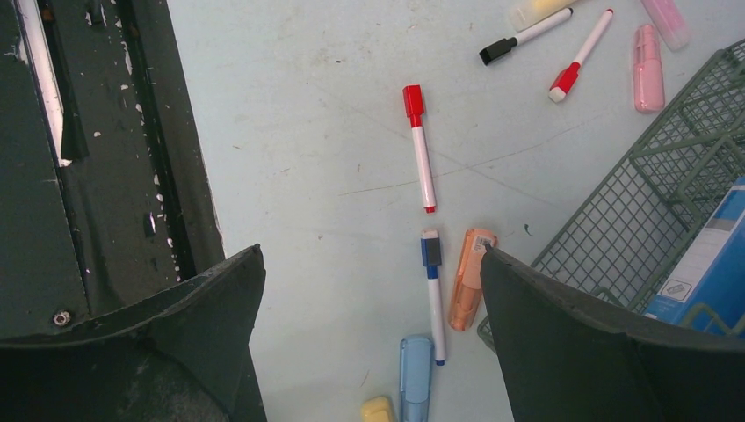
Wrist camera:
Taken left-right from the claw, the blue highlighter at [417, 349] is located 3.5 cm right.
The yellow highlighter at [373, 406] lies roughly 19.6 cm from the fingertips.
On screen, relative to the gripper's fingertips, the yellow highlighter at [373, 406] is lower.
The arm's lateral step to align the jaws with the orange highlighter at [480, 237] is 8.8 cm right.
